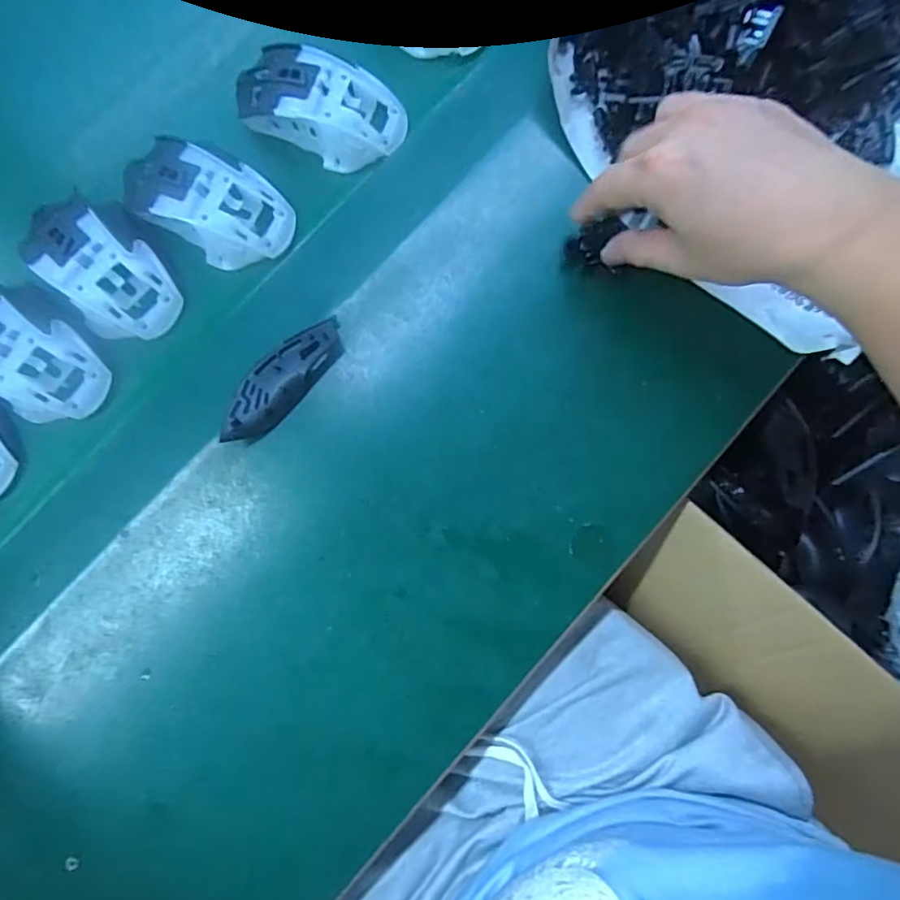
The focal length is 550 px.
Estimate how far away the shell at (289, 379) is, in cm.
35.2
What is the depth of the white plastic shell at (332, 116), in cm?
37.4
